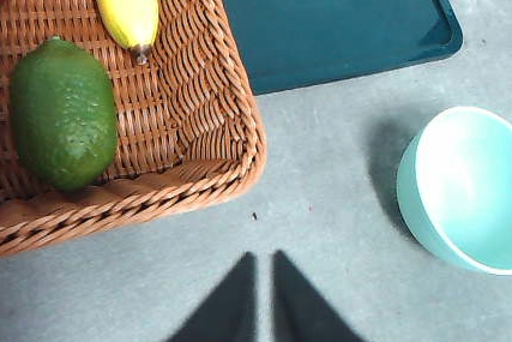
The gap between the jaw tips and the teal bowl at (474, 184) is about 366 mm.
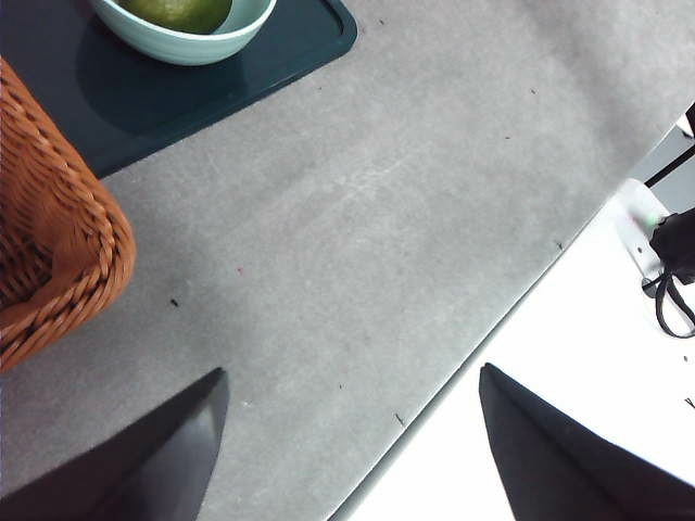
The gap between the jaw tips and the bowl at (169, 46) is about 251 mm.
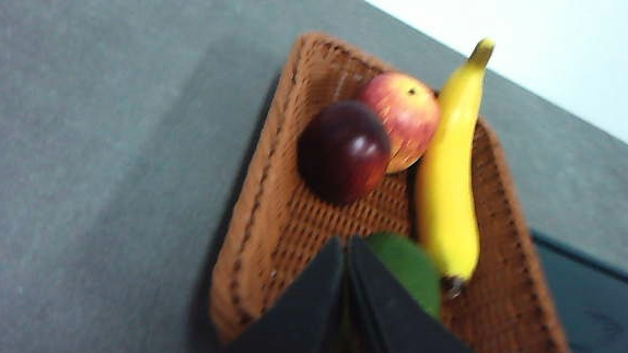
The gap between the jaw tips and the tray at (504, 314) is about 220 mm.
